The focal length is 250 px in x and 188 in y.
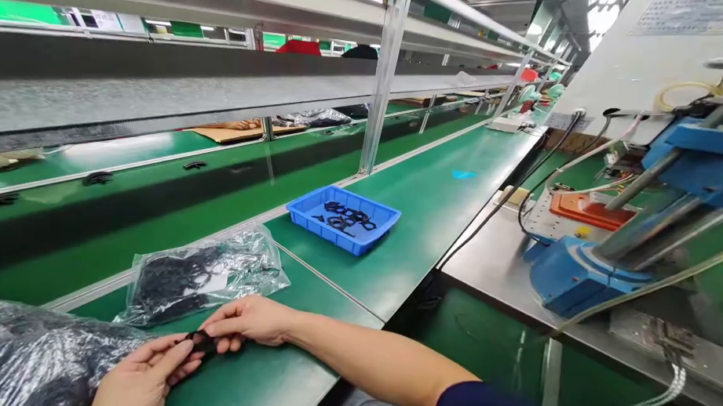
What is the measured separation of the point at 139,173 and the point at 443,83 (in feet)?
4.74

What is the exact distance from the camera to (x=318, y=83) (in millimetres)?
620

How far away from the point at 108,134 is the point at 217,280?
379mm

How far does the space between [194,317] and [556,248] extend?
0.74 metres

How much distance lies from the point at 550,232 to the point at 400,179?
0.52 meters

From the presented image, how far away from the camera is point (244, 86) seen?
1.629 ft

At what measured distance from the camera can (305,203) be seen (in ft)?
2.20

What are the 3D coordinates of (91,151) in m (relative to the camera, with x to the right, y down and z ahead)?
(-1.092, -0.270, 0.885)

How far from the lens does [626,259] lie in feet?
1.60

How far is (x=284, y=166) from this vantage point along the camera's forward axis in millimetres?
1350

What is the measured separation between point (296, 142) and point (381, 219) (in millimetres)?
915

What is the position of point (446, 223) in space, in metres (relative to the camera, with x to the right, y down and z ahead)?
(0.261, 0.082, 0.807)

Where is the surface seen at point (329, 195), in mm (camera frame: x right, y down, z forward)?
(-99, -33, 733)

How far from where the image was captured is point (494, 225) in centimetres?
84.6

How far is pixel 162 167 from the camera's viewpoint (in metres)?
0.83

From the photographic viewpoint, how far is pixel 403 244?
66.0 cm

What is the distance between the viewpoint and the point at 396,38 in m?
0.58
